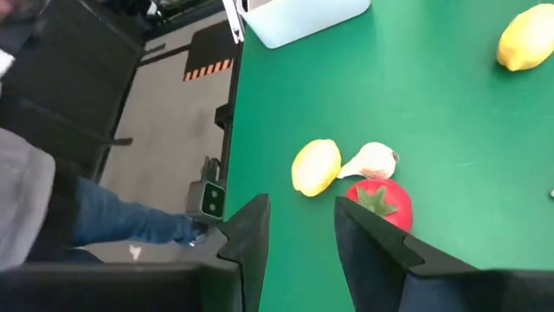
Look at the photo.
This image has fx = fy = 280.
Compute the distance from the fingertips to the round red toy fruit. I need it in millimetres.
162 mm
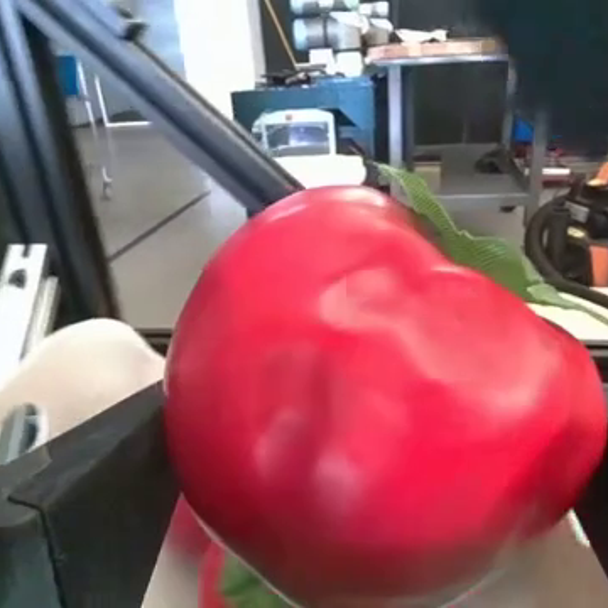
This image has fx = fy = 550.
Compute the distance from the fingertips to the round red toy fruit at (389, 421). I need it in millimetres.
36 mm
